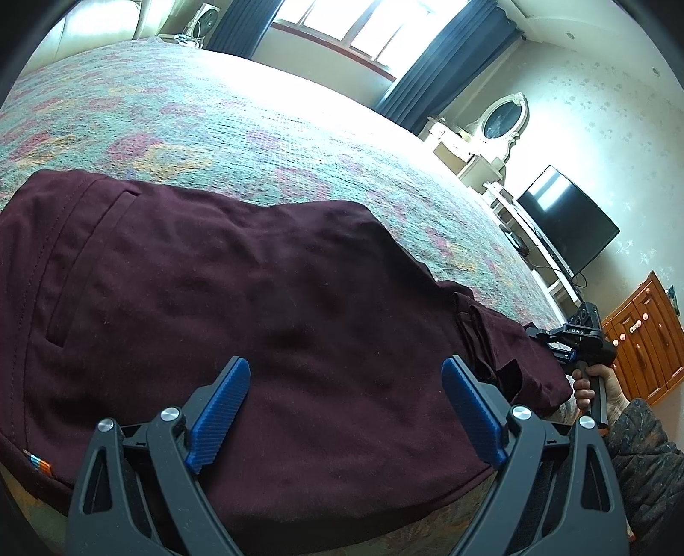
Tell me how far into the scene pixel [195, 326] sits, measured from the camera. Roughly is fine. Tell me briefly. The distance from the camera to pixel [195, 326] is 9 centimetres.
Pick the nearer of pixel [387, 181] and pixel [266, 79]. Use a full sentence. In the depth comparison of pixel [387, 181] and pixel [266, 79], the closer one is pixel [387, 181].
Depth to pixel [250, 253], please. Roughly is fine. Use a full sentence. From the look of it, pixel [250, 253] is 13 centimetres from the camera.
Depth of pixel [410, 88] minus depth of pixel [338, 124]? Roughly is fine. Use a full sentence. From the camera, pixel [410, 88] is more distant than pixel [338, 124] by 163 centimetres.
From this vantage point, how far off is pixel [478, 170]? Roughly is fine. Tell me briefly. The distance between the lens and pixel [478, 170] is 182 centimetres.
